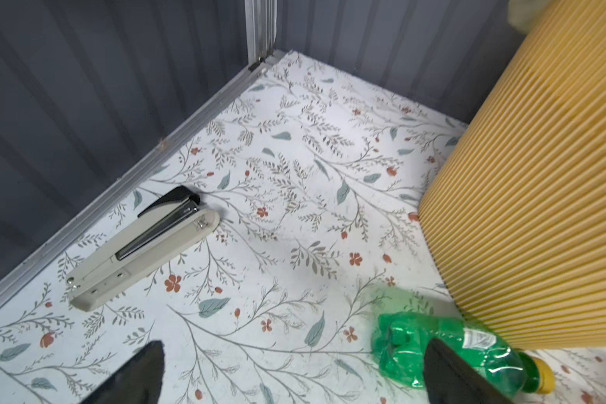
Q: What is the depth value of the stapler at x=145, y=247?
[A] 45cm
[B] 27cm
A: [B]
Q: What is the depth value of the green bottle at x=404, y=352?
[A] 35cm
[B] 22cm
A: [B]
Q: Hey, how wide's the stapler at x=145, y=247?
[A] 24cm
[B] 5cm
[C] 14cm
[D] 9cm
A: [B]
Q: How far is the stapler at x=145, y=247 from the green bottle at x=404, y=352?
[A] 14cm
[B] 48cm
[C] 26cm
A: [C]
